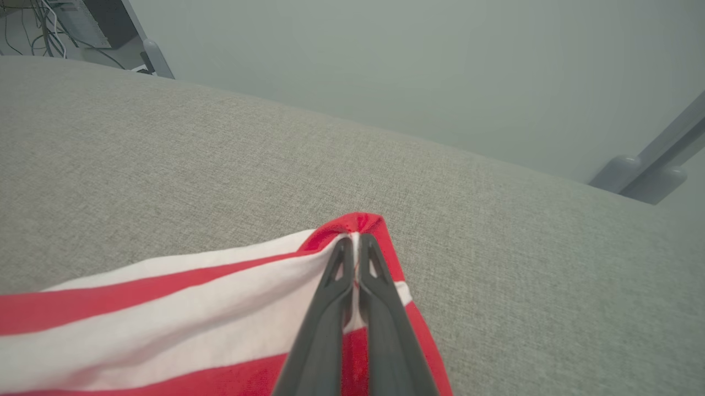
Input: Which is farther away in this picture, the spot at (610, 343) or the spot at (108, 167)?
Output: the spot at (108, 167)
Input: Which is farther away in this picture, the spot at (622, 237) or the spot at (166, 116)?
Output: the spot at (166, 116)
Input: Which is farther away in this picture, the spot at (568, 317) or the spot at (158, 156)?
Output: the spot at (158, 156)
